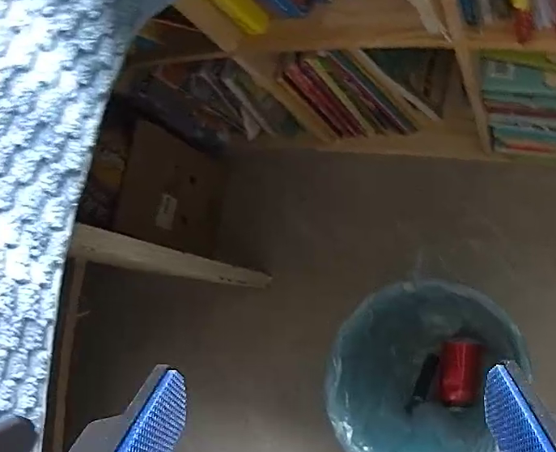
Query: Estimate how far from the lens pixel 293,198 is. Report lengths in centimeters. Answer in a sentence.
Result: In this image, the depth of pixel 293,198 is roughly 96.6 cm.
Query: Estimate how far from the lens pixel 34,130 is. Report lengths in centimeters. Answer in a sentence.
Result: In this image, the depth of pixel 34,130 is roughly 32.9 cm.
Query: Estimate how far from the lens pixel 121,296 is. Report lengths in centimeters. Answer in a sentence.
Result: In this image, the depth of pixel 121,296 is roughly 108.9 cm.
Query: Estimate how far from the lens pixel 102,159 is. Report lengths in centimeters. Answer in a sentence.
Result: In this image, the depth of pixel 102,159 is roughly 75.5 cm.
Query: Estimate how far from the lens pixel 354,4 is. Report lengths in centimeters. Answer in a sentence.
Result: In this image, the depth of pixel 354,4 is roughly 55.4 cm.
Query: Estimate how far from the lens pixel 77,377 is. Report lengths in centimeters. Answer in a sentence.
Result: In this image, the depth of pixel 77,377 is roughly 110.4 cm.
